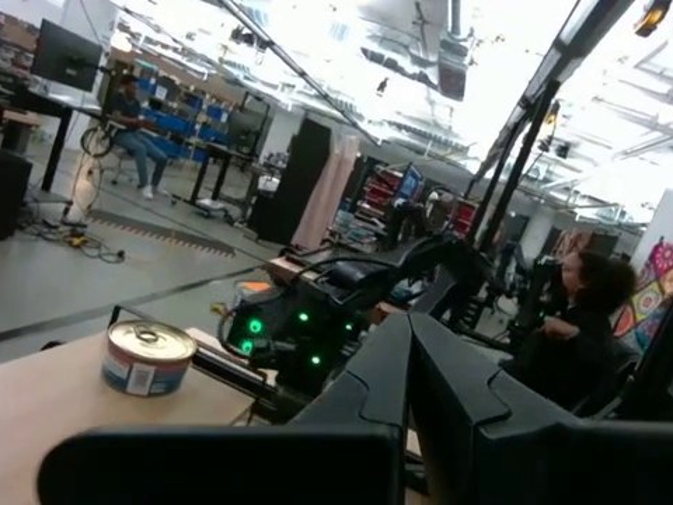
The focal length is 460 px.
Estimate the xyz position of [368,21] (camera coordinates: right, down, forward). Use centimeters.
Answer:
(34.1, -246.0, 482.6)

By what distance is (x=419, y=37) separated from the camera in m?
4.39

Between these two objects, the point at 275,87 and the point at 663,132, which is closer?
the point at 663,132

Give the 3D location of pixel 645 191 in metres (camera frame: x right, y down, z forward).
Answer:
(2.955, -0.585, 4.107)

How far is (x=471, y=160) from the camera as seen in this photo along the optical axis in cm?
476.9

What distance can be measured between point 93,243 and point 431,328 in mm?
4150

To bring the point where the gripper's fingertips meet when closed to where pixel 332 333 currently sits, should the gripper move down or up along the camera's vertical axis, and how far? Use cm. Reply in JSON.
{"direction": "down", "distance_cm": 8.3}

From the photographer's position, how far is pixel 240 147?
5.45 m

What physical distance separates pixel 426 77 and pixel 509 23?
1192mm

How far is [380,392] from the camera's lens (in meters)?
0.07

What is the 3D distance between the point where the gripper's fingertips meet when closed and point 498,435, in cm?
5.6

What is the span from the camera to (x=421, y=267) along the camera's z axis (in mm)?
666

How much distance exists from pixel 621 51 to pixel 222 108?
4.12 m

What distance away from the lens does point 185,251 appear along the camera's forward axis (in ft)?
14.69

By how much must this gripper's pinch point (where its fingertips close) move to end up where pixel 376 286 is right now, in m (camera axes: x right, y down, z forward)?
(0.036, 0.026, 0.495)

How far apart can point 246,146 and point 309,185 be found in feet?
3.84

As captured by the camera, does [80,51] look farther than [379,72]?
No

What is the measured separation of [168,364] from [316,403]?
440mm

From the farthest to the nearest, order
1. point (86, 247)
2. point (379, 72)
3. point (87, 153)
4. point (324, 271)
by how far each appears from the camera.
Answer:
point (379, 72) → point (87, 153) → point (86, 247) → point (324, 271)

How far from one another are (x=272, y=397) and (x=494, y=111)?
15.246ft

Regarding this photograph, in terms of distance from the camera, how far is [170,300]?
326.9cm

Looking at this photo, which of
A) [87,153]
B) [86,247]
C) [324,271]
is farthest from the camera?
[87,153]

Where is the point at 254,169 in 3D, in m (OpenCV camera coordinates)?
(-0.966, -0.993, 5.501)

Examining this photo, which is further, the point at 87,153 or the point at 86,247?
the point at 87,153

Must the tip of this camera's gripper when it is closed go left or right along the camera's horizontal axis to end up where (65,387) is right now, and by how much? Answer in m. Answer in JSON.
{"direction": "left", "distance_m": 0.265}

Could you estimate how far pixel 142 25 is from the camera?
5109mm

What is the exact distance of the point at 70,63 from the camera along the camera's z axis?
3795 millimetres
